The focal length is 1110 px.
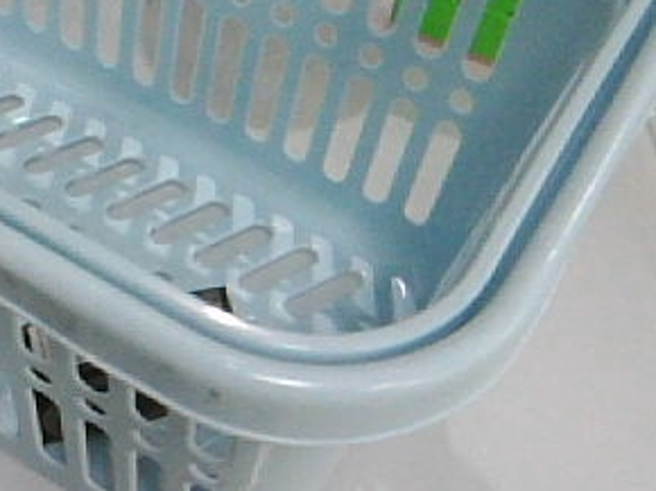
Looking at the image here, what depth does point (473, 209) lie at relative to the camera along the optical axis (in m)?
0.431

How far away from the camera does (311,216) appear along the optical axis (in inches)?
18.99

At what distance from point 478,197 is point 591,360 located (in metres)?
0.096

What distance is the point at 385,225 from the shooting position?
47.1cm

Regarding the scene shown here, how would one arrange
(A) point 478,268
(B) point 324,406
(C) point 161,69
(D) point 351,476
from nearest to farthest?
(B) point 324,406
(A) point 478,268
(D) point 351,476
(C) point 161,69

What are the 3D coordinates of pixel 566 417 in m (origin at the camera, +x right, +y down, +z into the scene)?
(0.094, 0.069, 0.455)

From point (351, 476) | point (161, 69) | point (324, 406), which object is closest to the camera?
point (324, 406)

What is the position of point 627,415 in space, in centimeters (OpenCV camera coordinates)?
(11.8, 6.8, 46.1)

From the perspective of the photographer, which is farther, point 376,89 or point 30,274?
point 376,89

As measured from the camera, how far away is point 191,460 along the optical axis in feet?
1.002

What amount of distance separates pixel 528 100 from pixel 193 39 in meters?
0.155

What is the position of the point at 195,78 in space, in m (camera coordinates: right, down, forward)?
(-0.055, -0.070, 0.468)

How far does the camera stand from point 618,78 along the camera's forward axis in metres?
0.298

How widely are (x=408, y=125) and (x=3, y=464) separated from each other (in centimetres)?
24.1

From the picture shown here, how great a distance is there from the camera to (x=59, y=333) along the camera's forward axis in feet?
0.777

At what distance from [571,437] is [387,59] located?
0.164 m

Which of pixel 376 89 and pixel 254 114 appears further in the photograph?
pixel 254 114

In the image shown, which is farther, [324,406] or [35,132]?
[35,132]

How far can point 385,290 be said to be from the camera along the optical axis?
1.543 ft

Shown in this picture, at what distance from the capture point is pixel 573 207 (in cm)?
26.8

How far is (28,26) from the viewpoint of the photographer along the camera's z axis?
0.499 metres

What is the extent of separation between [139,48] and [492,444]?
8.82 inches

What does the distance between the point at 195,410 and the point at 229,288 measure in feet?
0.746
